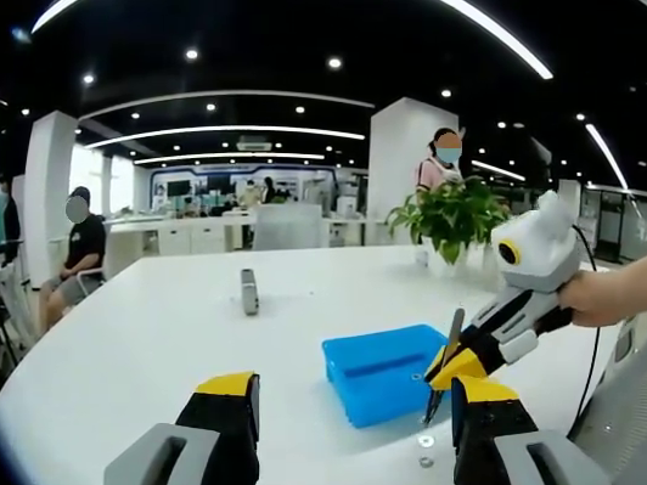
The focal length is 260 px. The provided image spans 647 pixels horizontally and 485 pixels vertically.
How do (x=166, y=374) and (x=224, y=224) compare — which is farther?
(x=224, y=224)

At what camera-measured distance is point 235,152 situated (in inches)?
197.64

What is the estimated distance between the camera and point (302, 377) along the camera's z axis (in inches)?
12.38

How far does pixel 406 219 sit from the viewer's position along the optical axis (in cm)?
79.7

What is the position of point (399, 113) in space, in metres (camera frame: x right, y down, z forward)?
(0.952, -1.724, 2.994)

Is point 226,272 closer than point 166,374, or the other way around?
point 166,374

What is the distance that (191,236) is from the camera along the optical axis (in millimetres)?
2415

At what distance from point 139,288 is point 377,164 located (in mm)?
3469

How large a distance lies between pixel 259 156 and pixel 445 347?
540.7 cm

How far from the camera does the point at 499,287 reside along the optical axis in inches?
23.71

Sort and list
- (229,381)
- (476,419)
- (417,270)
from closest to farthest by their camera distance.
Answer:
(476,419) < (229,381) < (417,270)

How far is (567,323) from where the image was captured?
15.8 centimetres

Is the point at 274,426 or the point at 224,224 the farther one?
the point at 224,224

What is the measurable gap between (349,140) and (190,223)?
3.62 m

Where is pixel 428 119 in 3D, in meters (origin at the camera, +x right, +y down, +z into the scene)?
(1.329, -1.644, 2.906)

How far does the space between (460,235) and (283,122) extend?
475.7cm

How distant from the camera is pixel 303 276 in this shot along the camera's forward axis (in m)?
0.78

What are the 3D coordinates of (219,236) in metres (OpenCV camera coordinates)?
(-1.078, -0.068, 2.506)

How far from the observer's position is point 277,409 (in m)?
0.25

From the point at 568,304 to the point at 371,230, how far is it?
344.2 centimetres

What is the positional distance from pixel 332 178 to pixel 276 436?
16.693ft

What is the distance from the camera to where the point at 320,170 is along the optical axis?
16.668 ft

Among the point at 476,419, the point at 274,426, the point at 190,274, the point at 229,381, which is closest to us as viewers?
the point at 476,419
